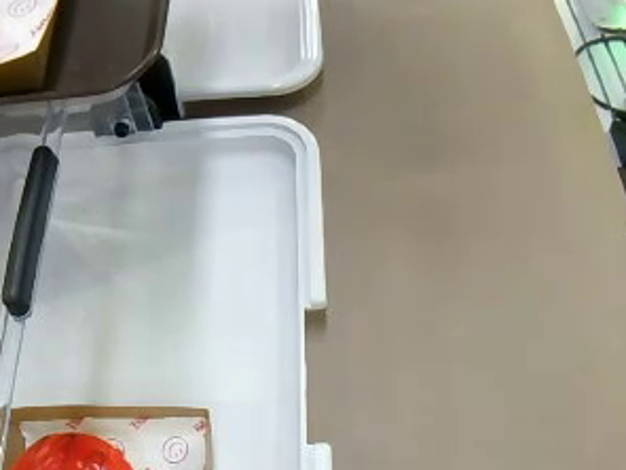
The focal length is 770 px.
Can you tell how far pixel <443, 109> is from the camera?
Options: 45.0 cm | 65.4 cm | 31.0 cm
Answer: 65.4 cm
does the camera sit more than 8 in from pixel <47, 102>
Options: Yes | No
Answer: Yes
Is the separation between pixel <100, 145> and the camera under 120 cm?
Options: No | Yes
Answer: Yes
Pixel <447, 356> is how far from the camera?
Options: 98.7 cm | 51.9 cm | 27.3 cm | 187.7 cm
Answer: 51.9 cm
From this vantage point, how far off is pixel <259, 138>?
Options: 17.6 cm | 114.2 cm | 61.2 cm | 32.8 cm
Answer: 61.2 cm
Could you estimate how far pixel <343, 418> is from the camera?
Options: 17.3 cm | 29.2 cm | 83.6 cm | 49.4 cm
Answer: 49.4 cm
